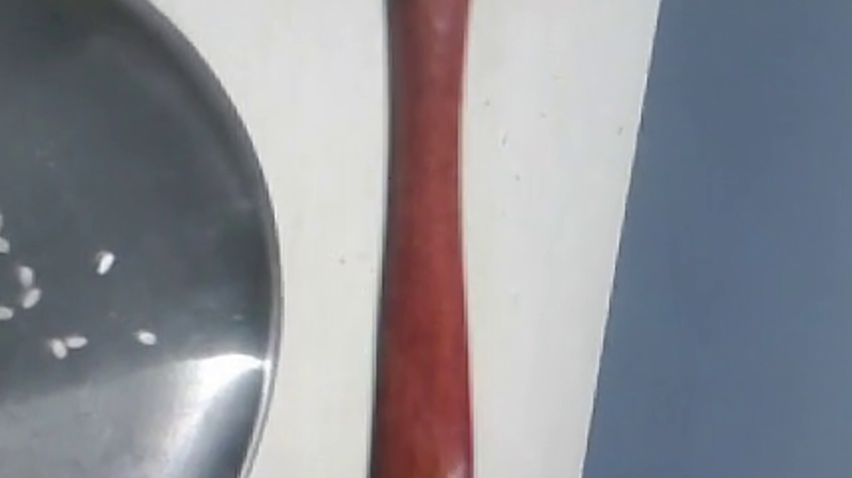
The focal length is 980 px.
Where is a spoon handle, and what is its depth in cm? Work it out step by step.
Pixel: (423, 345)
Edge pixels: (377, 366), (468, 369)
Span in pixels = sqrt((468 - 377)^2 + (369 - 366)^2) = 91 px
Actual span ≈ 1.0 cm
Distance = focal length * actual span / span in pixels = 980 * 1.0 / 91 = 10.8 cm
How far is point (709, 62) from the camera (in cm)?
69.7
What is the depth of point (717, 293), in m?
0.783
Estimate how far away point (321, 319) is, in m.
0.323
